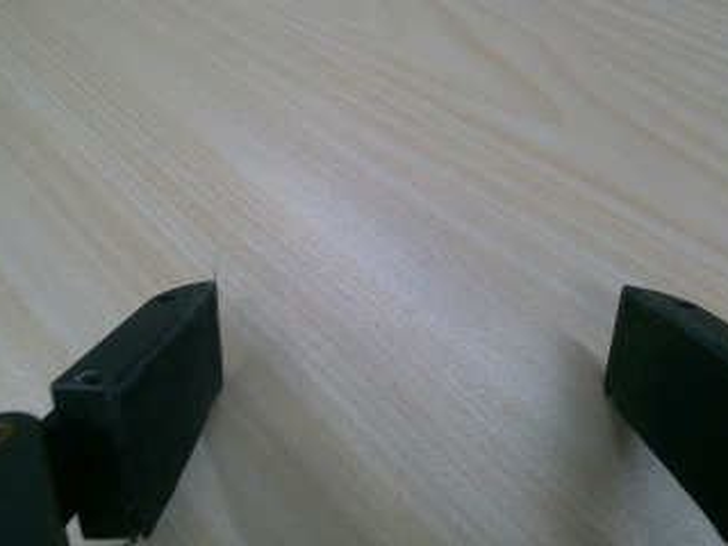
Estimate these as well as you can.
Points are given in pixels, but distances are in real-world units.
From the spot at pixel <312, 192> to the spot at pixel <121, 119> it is 6 cm.
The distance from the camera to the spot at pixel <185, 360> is 7 cm.
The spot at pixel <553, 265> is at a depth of 12 cm.
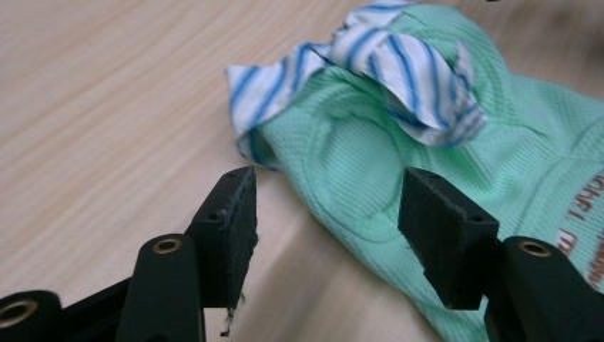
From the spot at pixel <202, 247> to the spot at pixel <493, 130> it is 16 cm.
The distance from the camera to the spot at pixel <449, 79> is 13 cm.
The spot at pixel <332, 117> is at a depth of 15 cm.
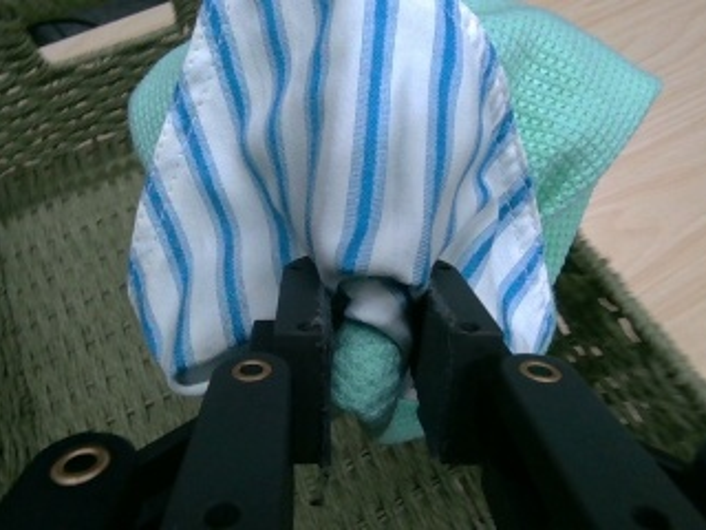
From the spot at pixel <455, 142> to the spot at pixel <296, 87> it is 3 cm.
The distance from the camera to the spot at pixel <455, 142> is 9 cm.
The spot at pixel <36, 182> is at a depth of 31 cm.
